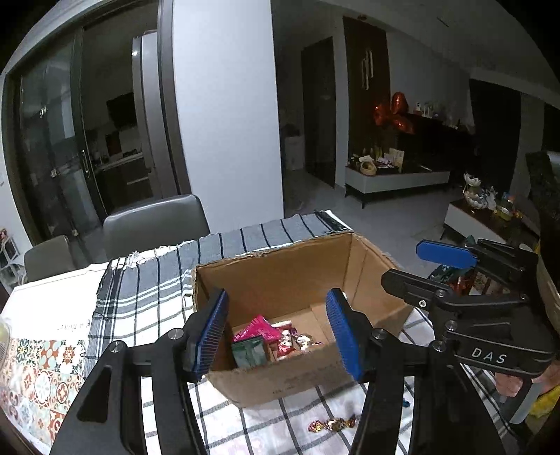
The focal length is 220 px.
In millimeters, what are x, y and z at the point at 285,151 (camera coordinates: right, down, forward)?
(118, -1390, 3257)

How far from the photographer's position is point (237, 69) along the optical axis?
0.933 m

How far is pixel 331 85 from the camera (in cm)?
212.4

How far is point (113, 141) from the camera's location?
2479 mm

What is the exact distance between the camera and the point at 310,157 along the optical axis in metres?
3.240

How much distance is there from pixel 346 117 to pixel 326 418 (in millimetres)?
2595

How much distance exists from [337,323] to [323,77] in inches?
120.70

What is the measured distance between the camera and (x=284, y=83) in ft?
9.328

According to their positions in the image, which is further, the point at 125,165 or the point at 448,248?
the point at 125,165

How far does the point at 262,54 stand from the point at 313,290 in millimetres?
1305

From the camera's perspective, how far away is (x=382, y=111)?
1956mm

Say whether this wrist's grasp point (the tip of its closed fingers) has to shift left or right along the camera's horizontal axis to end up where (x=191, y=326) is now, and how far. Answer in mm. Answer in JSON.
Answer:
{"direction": "left", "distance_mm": 38}

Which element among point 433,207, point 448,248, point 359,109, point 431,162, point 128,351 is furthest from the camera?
point 431,162

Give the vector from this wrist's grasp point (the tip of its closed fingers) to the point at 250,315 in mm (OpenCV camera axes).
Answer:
(-43, 91, 200)

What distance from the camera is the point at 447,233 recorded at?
166.7 centimetres

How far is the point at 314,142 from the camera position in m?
2.993

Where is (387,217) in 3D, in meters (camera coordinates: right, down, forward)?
(1.175, -0.225, 2.086)

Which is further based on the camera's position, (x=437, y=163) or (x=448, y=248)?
(x=437, y=163)

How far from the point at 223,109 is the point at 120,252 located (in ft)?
3.107

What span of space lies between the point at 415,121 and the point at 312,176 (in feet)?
5.905

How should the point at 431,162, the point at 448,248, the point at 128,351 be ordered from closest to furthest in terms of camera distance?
1. the point at 128,351
2. the point at 448,248
3. the point at 431,162

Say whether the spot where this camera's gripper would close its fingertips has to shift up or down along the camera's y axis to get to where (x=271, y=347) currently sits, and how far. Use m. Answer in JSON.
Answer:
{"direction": "down", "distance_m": 0.131}

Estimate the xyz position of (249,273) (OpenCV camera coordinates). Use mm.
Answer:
(-38, 46, 281)

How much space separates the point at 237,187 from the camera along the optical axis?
1.334 m

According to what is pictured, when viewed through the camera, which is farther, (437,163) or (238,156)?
(437,163)

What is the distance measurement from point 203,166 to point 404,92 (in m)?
2.726

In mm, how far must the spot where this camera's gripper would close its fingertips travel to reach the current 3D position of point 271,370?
82
